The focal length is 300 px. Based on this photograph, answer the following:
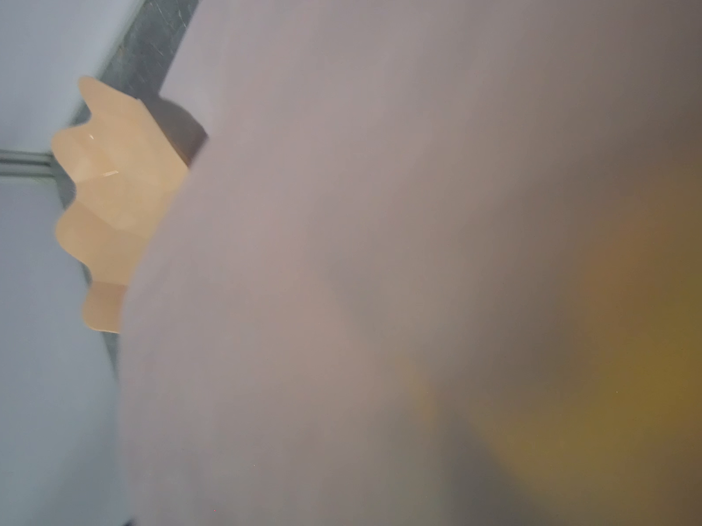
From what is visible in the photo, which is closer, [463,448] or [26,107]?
[463,448]

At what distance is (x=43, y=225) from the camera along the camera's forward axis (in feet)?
1.657

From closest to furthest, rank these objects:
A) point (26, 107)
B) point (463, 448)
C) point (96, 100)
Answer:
point (463, 448), point (96, 100), point (26, 107)

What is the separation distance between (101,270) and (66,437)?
332 mm

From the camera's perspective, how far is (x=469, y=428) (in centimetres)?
15.5

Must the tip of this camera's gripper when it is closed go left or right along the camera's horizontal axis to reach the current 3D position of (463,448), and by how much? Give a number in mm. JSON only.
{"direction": "right", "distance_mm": 61}

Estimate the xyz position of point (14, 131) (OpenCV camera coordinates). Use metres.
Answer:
(-0.513, -0.188, 0.428)

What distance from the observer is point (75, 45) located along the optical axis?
342 millimetres

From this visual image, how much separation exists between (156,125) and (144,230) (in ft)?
0.487

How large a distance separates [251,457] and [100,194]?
370 millimetres

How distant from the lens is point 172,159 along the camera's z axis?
0.280 metres

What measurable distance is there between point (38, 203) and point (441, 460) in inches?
28.85

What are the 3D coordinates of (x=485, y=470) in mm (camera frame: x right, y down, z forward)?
(67, 98, 154)

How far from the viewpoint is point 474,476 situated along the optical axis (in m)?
0.067

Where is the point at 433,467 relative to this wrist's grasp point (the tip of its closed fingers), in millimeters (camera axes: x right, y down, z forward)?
(47, 54, 66)

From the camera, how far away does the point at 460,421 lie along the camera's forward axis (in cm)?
15.7

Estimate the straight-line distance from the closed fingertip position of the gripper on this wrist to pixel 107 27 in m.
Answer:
0.485

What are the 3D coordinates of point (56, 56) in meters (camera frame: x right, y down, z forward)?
(-0.363, -0.238, 0.345)

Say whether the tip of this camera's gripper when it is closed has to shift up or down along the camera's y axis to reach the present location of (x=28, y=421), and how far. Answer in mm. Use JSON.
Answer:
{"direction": "down", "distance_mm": 178}

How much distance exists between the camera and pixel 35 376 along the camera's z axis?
18.03 inches

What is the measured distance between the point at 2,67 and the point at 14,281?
12.07 inches

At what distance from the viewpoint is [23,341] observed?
45.7cm

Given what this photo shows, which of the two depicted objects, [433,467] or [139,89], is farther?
[139,89]

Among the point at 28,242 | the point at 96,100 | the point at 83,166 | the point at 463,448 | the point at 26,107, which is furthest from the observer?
the point at 28,242

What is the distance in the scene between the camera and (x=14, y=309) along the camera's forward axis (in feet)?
1.497

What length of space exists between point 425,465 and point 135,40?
0.450 meters

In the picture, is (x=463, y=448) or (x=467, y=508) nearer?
(x=467, y=508)
